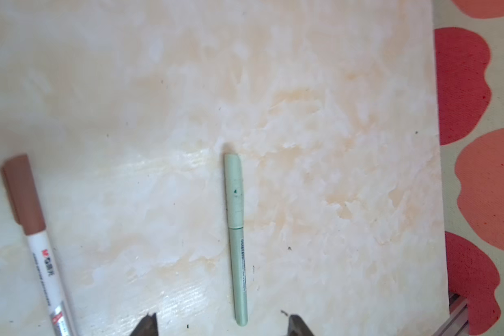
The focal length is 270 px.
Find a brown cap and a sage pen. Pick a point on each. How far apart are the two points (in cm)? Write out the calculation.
Brown cap: pixel (23, 194), depth ≈ 15.3 cm
Sage pen: pixel (236, 241), depth ≈ 23.2 cm
Offset across the image ≈ 13.1 cm
Depth offset = 23.2 − 15.3 = 7.9 cm
Total distance = √(offset across the image² + depth offset²) = √(13.1² + 7.9²) = 15.3 cm
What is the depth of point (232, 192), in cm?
23.0
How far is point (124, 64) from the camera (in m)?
0.19
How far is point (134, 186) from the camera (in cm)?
19.3
